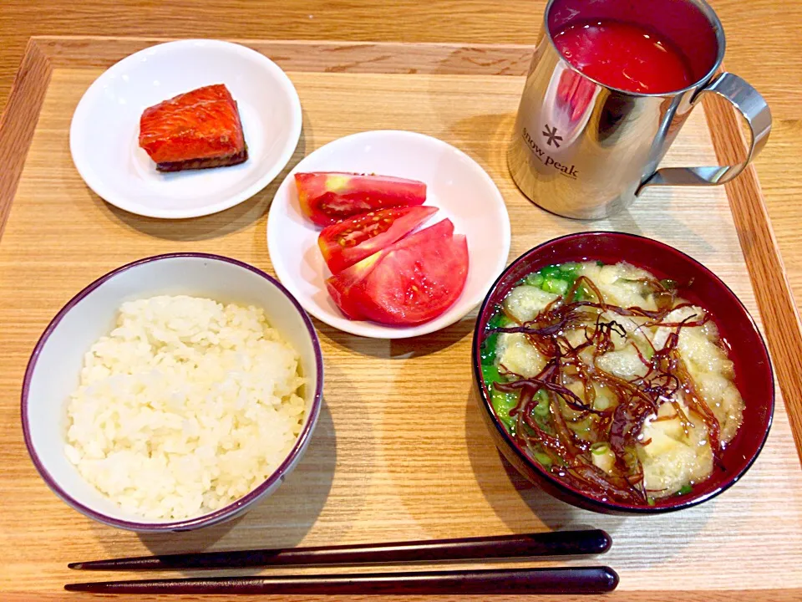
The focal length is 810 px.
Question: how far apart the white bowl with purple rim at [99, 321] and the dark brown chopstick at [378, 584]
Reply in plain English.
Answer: Around 0.145 m, point to point.

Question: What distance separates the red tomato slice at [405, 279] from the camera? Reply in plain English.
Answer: The red tomato slice at [405, 279] sits about 0.346 m away.

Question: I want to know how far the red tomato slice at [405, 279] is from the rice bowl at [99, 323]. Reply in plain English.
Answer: roughly 0.125 m

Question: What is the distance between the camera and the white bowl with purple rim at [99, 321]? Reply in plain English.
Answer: Depth: 0.311 m.

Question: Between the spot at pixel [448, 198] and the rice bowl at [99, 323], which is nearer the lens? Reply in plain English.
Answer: The rice bowl at [99, 323] is closer.

